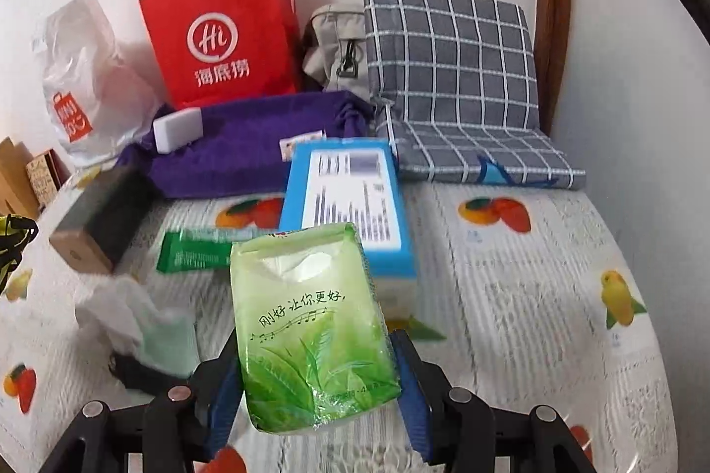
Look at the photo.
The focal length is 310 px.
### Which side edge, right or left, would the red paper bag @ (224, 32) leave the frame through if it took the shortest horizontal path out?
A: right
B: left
B

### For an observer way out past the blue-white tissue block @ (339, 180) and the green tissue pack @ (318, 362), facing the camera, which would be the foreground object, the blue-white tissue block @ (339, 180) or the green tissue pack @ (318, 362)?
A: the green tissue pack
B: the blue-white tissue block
B

